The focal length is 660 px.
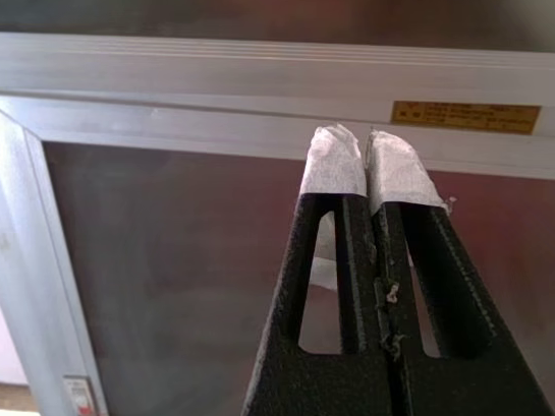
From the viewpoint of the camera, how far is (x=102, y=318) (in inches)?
22.98

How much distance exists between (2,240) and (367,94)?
312 millimetres

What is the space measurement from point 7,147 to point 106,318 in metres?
0.189

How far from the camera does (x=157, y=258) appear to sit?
523 millimetres

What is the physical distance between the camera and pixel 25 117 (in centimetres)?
43.8

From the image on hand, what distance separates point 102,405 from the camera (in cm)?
68.2

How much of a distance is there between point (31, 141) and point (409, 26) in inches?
10.33

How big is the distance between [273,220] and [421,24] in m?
0.175

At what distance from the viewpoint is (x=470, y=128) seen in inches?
15.67

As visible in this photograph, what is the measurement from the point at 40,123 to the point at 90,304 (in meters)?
0.191

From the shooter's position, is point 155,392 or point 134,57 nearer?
point 134,57

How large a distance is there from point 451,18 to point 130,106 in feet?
0.671

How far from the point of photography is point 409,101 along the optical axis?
15.30 inches

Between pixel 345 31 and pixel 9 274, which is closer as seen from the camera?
pixel 345 31

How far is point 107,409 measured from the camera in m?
0.686

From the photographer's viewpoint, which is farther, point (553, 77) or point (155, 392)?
point (155, 392)

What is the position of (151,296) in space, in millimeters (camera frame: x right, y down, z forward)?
(-104, 73, 555)

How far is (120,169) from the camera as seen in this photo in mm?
462

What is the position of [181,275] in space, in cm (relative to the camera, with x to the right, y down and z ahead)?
(-7.5, 5.3, 53.2)

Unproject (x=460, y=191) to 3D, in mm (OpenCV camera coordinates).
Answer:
(124, -11, 437)

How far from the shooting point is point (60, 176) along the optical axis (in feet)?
1.550
